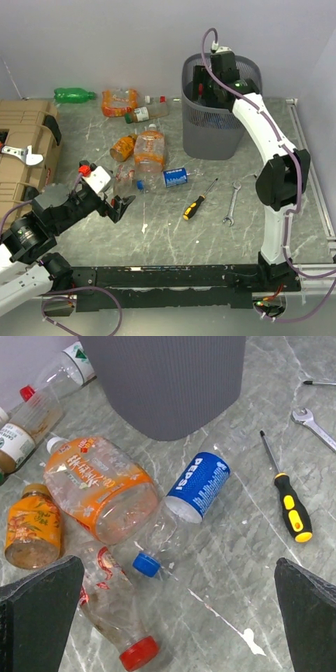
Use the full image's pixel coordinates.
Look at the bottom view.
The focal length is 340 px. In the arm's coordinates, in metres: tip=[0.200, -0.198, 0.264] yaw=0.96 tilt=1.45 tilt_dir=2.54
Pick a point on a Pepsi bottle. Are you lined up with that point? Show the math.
Pepsi bottle: at (196, 484)
Where the gripper would land if lowered vertically: (207, 663)
Error right in the image ~ -0.007 m
Error up in the image ~ 0.197 m
Image right, in the arm's axes = (cos(yaw), sin(yaw)) = (cos(0.96), sin(0.96)) = (0.574, 0.819)
Image up, in the arm's axes = (-sin(yaw), cos(yaw)) = (-0.819, 0.574)
Move = error right * image right + error up * image up = -0.007 * (0.574, 0.819) + 0.197 * (-0.819, 0.574) = (-0.165, 0.107) m
Target = tip + move = (0.200, -0.198) + (-0.165, 0.107) = (0.035, -0.091) m
Length of the move = sqrt((-0.165)**2 + 0.107**2) = 0.197 m
Lined up (within 0.02 m)? 0.197 >= 0.02, so no
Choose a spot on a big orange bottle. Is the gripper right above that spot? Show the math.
Big orange bottle: at (100, 487)
Where the gripper would land if lowered vertically: (207, 663)
Error right in the image ~ -0.125 m
Error up in the image ~ 0.191 m
Image right, in the arm's axes = (cos(yaw), sin(yaw)) = (cos(0.96), sin(0.96)) = (0.574, 0.819)
Image up, in the arm's axes = (-sin(yaw), cos(yaw)) = (-0.819, 0.574)
Move = error right * image right + error up * image up = -0.125 * (0.574, 0.819) + 0.191 * (-0.819, 0.574) = (-0.228, 0.007) m
Target = tip + move = (0.200, -0.198) + (-0.228, 0.007) = (-0.028, -0.191) m
Length of the move = sqrt((-0.228)**2 + 0.007**2) = 0.228 m
Lined up (within 0.02 m)? 0.228 >= 0.02, so no
